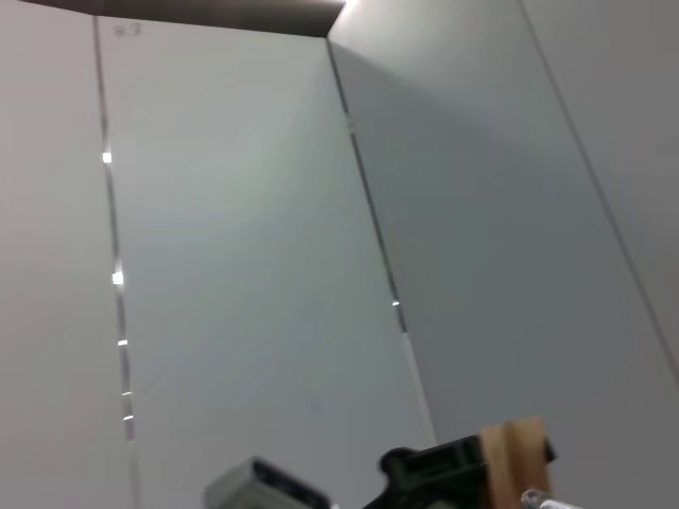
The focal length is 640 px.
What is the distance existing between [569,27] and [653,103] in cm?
15.3

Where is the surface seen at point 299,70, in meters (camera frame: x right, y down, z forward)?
(-0.087, -0.343, 1.189)

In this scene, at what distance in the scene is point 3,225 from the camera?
0.868 metres

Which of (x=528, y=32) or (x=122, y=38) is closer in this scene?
(x=528, y=32)

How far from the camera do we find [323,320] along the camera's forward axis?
1.013 m

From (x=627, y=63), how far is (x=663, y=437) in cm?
38.2

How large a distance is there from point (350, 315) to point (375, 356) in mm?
77

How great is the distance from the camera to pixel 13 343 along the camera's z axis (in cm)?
83.2

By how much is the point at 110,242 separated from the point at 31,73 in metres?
0.279

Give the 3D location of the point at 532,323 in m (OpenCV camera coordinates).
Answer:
(0.230, 0.085, 0.802)

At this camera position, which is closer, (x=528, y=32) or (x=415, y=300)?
(x=528, y=32)

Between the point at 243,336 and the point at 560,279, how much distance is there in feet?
1.505

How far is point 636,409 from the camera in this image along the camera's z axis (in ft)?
2.202

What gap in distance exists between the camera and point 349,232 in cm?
109.8

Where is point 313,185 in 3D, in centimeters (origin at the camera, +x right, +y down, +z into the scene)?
(-5.7, -12.2, 110.1)

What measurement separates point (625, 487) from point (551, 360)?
157 millimetres

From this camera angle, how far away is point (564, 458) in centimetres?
75.9

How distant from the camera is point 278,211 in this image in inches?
41.37

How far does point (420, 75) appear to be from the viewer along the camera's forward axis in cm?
100.2

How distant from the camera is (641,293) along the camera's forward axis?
66.4 cm

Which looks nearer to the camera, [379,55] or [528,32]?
[528,32]
